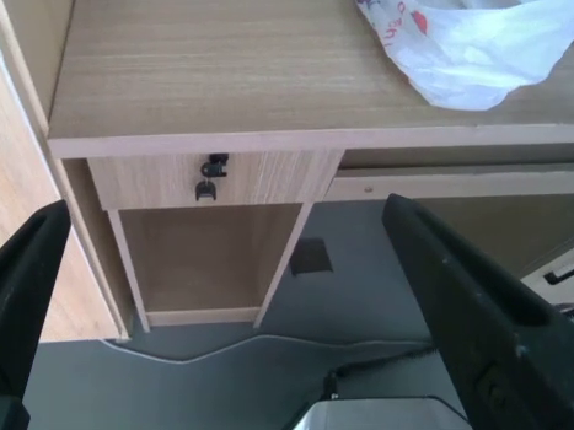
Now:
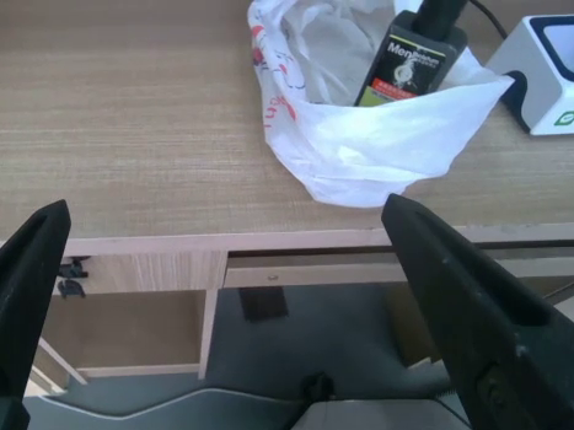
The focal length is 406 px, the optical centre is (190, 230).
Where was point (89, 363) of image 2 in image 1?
[158, 307]
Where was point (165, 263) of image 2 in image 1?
[286, 170]
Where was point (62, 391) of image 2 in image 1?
[127, 338]
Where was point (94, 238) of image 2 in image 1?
[248, 133]
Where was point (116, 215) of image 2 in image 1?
[262, 116]
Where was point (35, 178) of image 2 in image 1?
[184, 89]
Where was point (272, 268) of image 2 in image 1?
[373, 179]
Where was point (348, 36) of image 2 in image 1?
out of view
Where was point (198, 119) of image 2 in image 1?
[312, 46]
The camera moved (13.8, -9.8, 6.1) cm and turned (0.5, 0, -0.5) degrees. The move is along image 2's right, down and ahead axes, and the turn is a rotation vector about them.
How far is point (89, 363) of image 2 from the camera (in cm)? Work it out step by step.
Match in image 1: (158, 307)
Lens distortion: small
Without the rotation = (158, 307) rotated by (-0.5, 0, 0.5) degrees = (157, 310)
Parallax in x = 157 - 89 = 68 px
Pixels from centre = 157 - 190 = -33 px
Depth = (focal length * move right - pixels from centre * move ahead) / parallax = (406 * 13.8 - (-33) * 6.1) / 68 = (5602.8 - (-201.3)) / 68 = 5804.1 / 68 = 85.4 cm
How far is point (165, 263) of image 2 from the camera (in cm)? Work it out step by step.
Match in image 1: (286, 170)
Lens distortion: small
Without the rotation = (286, 170) rotated by (-0.5, 0, 0.5) degrees = (286, 174)
Parallax in x = 286 - 165 = 121 px
Pixels from centre = 286 - 190 = 96 px
Depth = (focal length * move right - pixels from centre * move ahead) / parallax = (406 * 13.8 - 96 * 6.1) / 121 = (5602.8 - 585.6) / 121 = 5017.2 / 121 = 41.5 cm
